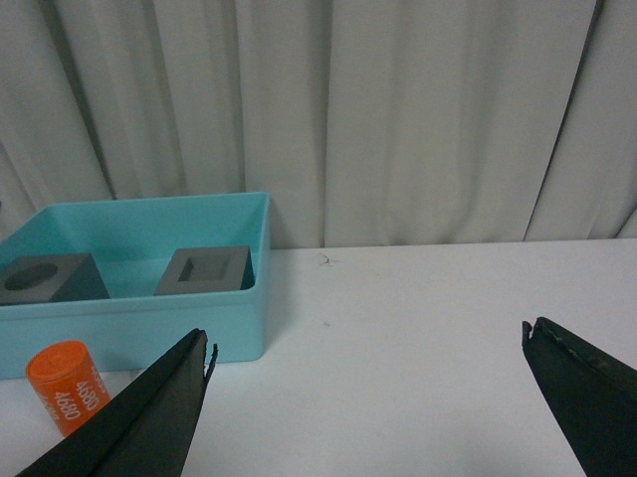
camera to the cylinder @ (65, 386) distance pls Approximately 0.319m
Could you estimate how far the box @ (140, 318) is from the camera? Approximately 0.378m
I want to point straight at the cylinder @ (65, 386). In my camera view, up or down? Down
Left or right: where is the box @ (140, 318) relative to the jaws? Left
Camera view: the cylinder @ (65, 386) left or right of the gripper? Left
